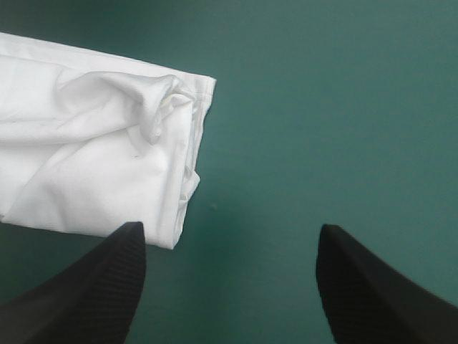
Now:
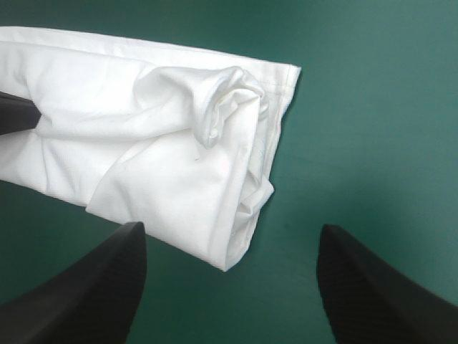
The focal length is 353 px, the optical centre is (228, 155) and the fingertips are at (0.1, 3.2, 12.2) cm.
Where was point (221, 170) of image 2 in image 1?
[160, 164]
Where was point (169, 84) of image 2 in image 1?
[107, 88]
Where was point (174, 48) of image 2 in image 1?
[94, 53]
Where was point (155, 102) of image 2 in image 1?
[89, 104]
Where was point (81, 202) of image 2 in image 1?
out of view
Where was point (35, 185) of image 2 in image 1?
out of view
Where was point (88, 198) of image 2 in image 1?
[6, 207]
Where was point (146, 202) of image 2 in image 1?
[86, 200]
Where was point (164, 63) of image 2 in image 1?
[89, 70]
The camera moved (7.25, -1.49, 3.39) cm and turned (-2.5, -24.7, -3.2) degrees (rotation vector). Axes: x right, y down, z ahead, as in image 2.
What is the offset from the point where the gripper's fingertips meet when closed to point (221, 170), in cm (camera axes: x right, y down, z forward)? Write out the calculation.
In image 1: (160, 164)
Lens distortion: small
Corrected for the turn = (160, 164) rotated by (2.5, 24.7, 3.2) degrees = (315, 149)
Shift in x = 315 - 221 = 94 px
Pixels from centre = 315 - 228 = 87 px
Depth = (focal length * move right - pixels from centre * move ahead) / shift = (353 * 7.25 - 87 * 3.39) / 94 = (2559.25 - 294.93) / 94 = 2264.32 / 94 = 24.1 cm
Right of the camera = (x - centre x) * depth / focal length = (221 - 228) * 24.1 / 353 = -0.5 cm
Down from the camera = (y - centre y) * depth / focal length = (170 - 155) * 24.1 / 353 = 1.0 cm
From the fingertips = (right, down, depth) - fingertips = (-0.5, 1.0, 24.1) - (0.1, 3.2, 12.2) = (-0.6, -2.2, 11.9) cm
Is that point where the fingertips would close? no
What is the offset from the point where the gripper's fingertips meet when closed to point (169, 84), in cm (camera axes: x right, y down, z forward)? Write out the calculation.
In image 1: (107, 88)
Lens distortion: small
Corrected for the turn = (107, 88) rotated by (2.5, 24.7, 3.2) degrees = (267, 73)
Shift in x = 267 - 169 = 98 px
Pixels from centre = 267 - 228 = 39 px
Depth = (focal length * move right - pixels from centre * move ahead) / shift = (353 * 7.25 - 39 * 3.39) / 98 = (2559.25 - 132.21) / 98 = 2427.04 / 98 = 24.8 cm
Right of the camera = (x - centre x) * depth / focal length = (169 - 228) * 24.8 / 353 = -4.1 cm
Down from the camera = (y - centre y) * depth / focal length = (84 - 155) * 24.8 / 353 = -5.0 cm
From the fingertips = (right, down, depth) - fingertips = (-4.1, -5.0, 24.8) - (0.1, 3.2, 12.2) = (-4.2, -8.2, 12.6) cm
Is that point where the fingertips would close? no
